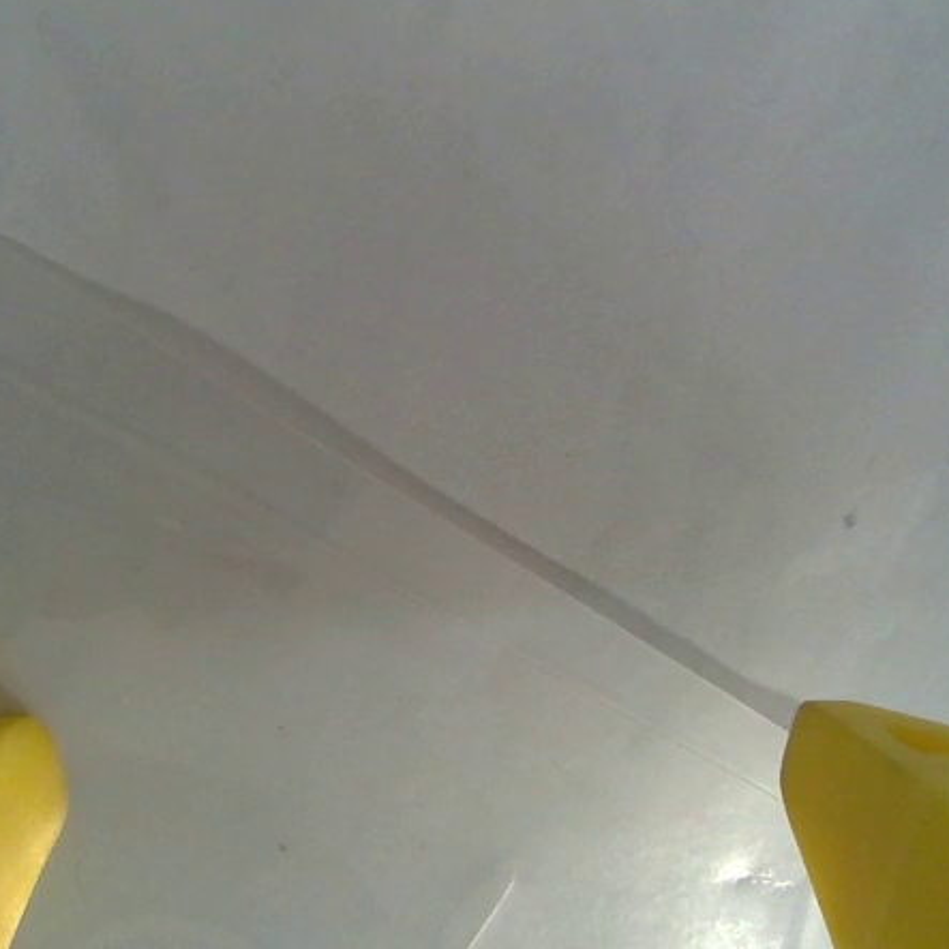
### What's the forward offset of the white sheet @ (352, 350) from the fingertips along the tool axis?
Around 11mm

